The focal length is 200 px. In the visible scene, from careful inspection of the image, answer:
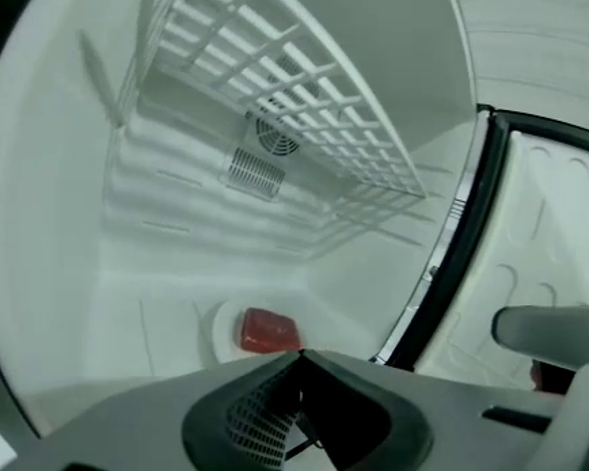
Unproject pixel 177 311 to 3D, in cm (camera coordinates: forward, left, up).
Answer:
(20.1, 12.9, -8.2)

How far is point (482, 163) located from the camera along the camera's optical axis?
0.225m

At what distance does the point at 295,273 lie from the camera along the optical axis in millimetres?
404

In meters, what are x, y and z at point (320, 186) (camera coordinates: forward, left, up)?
(0.369, -0.048, 0.089)

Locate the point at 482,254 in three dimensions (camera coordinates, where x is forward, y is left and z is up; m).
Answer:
(0.207, -0.241, -0.021)

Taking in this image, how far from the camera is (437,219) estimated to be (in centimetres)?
26.6

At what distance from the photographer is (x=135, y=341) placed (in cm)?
13.8

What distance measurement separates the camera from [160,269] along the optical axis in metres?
0.232

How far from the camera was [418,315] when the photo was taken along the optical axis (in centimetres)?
25.4

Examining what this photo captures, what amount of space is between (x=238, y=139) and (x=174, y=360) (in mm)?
252

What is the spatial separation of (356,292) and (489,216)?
23.3cm

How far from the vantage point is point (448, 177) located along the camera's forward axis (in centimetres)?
26.2

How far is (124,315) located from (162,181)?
14.5cm

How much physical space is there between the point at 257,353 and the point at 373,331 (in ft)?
0.661

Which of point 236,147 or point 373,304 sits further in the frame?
point 373,304

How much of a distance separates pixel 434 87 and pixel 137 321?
0.462 meters

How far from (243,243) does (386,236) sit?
22.6 cm

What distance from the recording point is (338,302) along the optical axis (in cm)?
35.3

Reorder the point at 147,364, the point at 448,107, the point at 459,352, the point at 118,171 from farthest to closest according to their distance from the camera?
the point at 448,107 > the point at 459,352 > the point at 118,171 > the point at 147,364

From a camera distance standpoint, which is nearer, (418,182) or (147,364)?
(147,364)

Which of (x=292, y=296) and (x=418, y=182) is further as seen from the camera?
(x=292, y=296)

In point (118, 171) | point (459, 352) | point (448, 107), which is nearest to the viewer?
point (118, 171)

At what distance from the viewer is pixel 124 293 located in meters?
0.180
